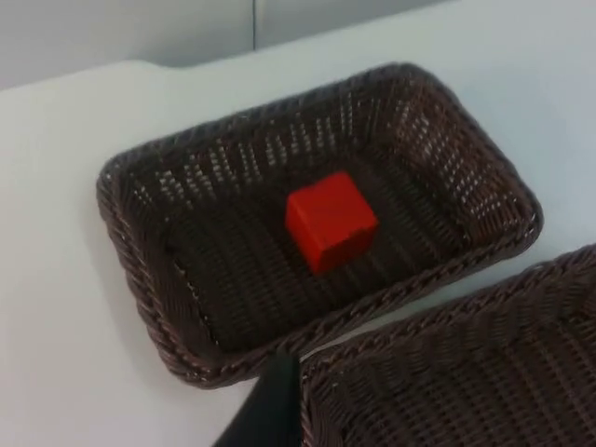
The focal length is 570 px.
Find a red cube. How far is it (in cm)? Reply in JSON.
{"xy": [331, 223], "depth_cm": 40.6}
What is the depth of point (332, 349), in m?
0.366
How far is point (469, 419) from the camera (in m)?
0.402
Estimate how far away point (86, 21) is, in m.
0.507
